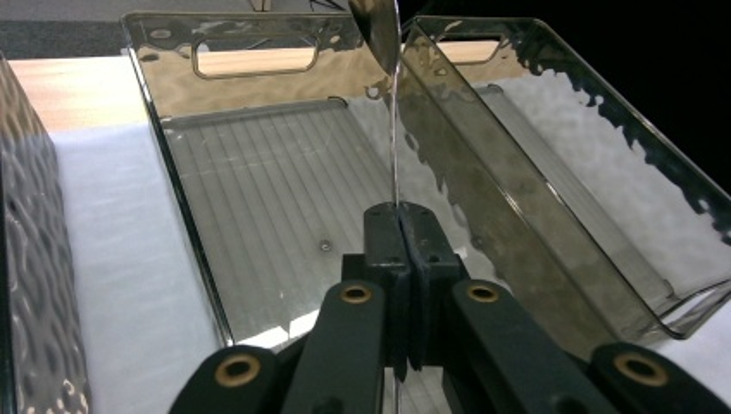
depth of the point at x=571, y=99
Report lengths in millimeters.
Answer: 342 millimeters.
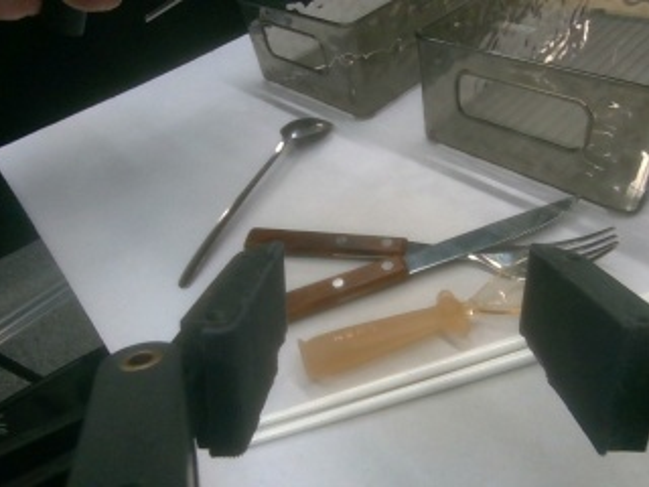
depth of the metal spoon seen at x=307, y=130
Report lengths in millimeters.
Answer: 347 millimeters.
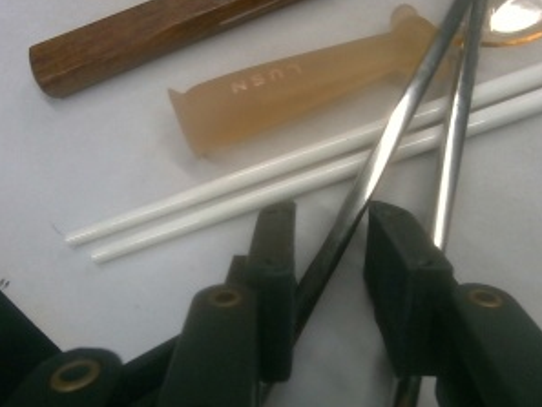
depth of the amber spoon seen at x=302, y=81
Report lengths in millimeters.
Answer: 108 millimeters.
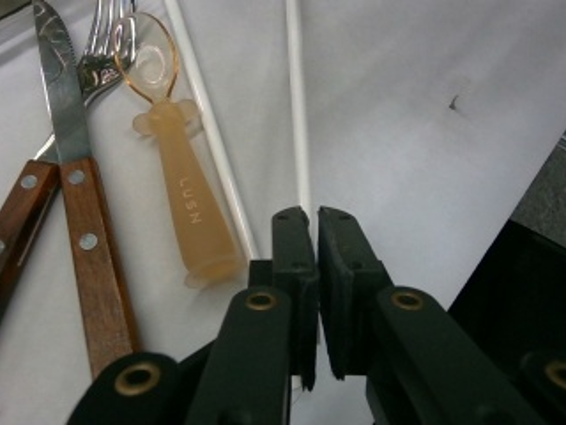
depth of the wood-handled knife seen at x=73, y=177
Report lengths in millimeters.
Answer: 141 millimeters.
